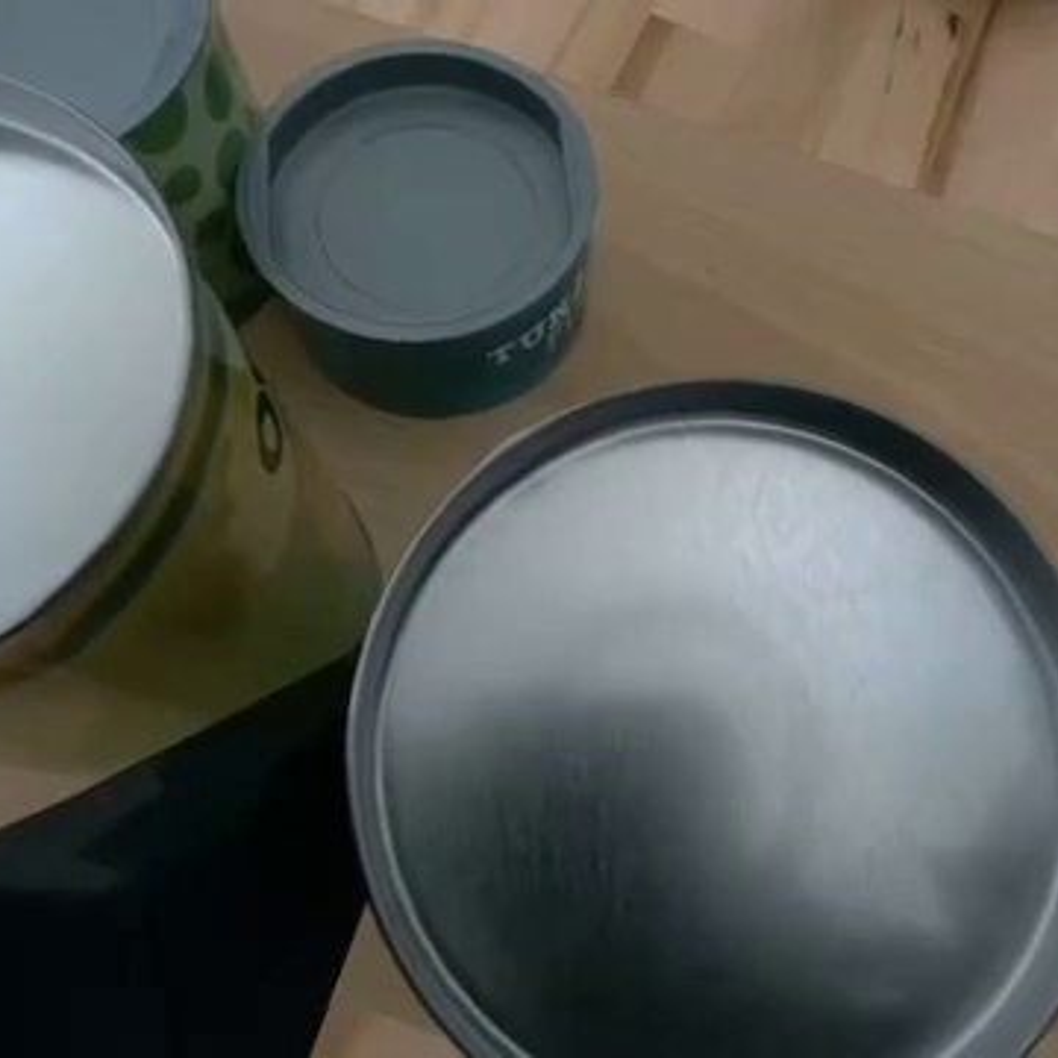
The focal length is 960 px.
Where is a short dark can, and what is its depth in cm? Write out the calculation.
Position in the image: (421, 218)
Endpoints: (242, 229), (592, 229)
Size in the image = 592 - 242 = 350 px
Real size ≈ 6.4 cm
Distance = focal length × real size / size in the image = 960 × 6.4 / 350 = 17.6 cm
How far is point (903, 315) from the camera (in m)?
0.215
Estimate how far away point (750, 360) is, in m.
0.206
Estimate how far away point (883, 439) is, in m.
0.092
